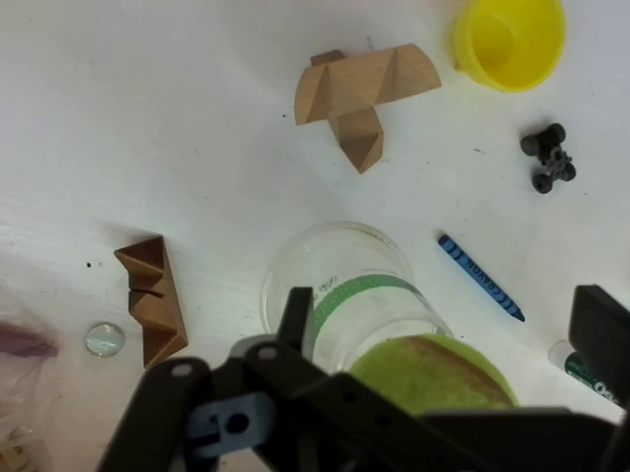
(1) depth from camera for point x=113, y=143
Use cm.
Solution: The distance from the camera to point x=113, y=143 comes out to 25.0 centimetres.
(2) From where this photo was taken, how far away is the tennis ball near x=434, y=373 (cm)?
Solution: Relative to the camera, the tennis ball near x=434, y=373 sits at a depth of 13.4 centimetres.
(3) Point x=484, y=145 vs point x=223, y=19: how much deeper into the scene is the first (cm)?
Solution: From the camera, point x=484, y=145 is more distant than point x=223, y=19 by 3.8 centimetres.
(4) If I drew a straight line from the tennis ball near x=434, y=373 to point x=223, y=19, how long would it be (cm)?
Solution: The distance of the tennis ball near x=434, y=373 from point x=223, y=19 is about 20.4 centimetres.
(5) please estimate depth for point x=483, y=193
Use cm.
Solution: Looking through the camera, point x=483, y=193 is about 29.2 centimetres away.
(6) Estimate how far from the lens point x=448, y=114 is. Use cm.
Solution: In this image, the depth of point x=448, y=114 is roughly 27.9 centimetres.
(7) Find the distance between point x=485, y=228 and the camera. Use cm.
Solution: Along the camera's viewing axis, point x=485, y=228 is 29.7 centimetres out.
